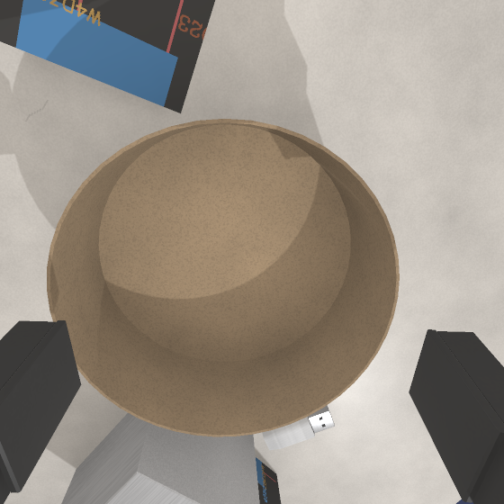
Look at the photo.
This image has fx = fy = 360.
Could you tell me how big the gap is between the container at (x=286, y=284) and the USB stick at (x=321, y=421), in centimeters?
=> about 4.4 cm
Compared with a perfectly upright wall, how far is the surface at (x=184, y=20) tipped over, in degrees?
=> about 76 degrees
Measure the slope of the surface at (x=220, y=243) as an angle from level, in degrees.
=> about 0 degrees
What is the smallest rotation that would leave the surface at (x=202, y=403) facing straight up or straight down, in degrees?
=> about 89 degrees
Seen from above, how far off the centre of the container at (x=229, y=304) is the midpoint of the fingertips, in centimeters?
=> about 0.7 cm
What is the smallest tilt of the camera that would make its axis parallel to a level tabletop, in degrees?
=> about 70 degrees
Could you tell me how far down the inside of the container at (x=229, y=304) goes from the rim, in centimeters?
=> about 4.3 cm
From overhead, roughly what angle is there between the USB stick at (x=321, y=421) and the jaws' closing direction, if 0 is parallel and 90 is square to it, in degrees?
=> about 22 degrees
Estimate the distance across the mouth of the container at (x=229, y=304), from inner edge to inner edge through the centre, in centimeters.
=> about 11.1 cm
